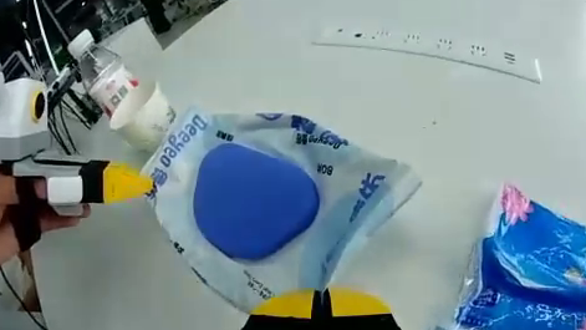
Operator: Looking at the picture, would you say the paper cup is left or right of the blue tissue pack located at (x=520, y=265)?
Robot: left
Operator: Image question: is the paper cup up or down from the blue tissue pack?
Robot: up
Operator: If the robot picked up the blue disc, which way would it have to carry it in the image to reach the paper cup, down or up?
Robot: up
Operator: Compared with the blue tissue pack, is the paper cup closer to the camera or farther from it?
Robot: farther
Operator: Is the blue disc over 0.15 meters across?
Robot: no
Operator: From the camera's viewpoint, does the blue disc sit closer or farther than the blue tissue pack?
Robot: farther
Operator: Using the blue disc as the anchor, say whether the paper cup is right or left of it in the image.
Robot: left
